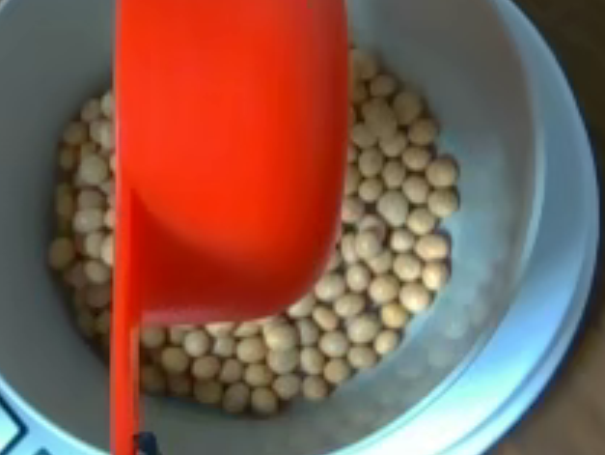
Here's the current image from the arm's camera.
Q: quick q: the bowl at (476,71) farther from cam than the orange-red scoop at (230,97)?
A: Yes
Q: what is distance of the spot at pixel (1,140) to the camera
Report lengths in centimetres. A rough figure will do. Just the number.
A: 20
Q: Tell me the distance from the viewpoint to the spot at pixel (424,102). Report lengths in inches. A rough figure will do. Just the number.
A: 8
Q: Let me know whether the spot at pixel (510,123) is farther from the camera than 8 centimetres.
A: Yes
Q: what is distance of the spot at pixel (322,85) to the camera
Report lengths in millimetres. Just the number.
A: 99
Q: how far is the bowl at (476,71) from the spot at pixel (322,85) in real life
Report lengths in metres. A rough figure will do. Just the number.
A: 0.10
